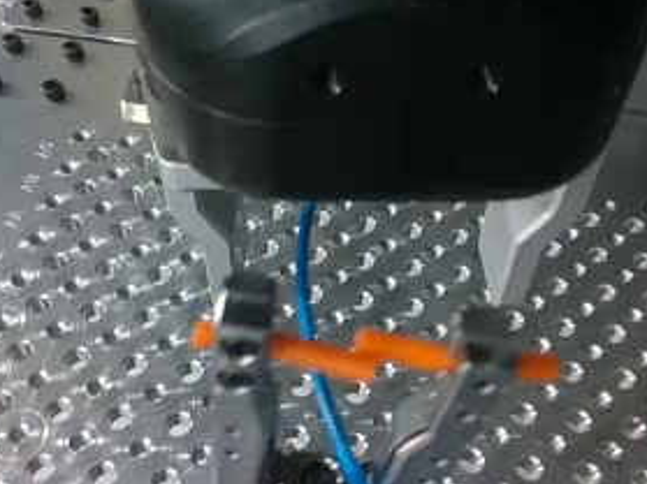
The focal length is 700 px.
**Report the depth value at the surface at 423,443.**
Roughly 0.085 meters

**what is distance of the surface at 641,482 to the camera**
Roughly 0.241 meters

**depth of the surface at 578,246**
Roughly 0.307 meters

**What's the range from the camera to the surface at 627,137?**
Roughly 0.356 meters

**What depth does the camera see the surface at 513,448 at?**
Roughly 0.244 meters

